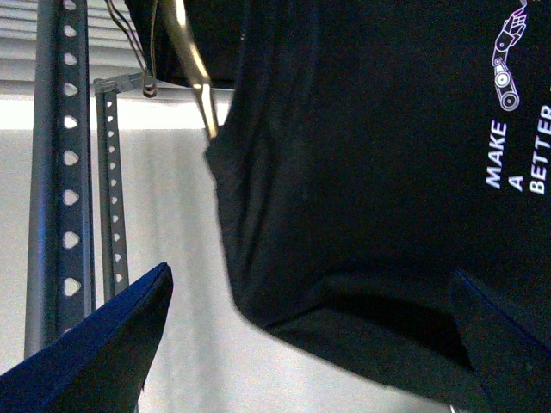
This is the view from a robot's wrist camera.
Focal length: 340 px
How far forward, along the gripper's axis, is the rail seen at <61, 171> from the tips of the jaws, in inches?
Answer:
10.9 in more.
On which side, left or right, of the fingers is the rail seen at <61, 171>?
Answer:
For the rail seen at <61, 171>, it's left.
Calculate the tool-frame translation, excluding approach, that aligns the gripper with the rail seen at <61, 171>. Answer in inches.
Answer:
You'd move 9.9 in to the left and 3.4 in down.
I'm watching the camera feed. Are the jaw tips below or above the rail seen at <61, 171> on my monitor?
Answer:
In the camera image, the jaw tips are below the rail seen at <61, 171>.
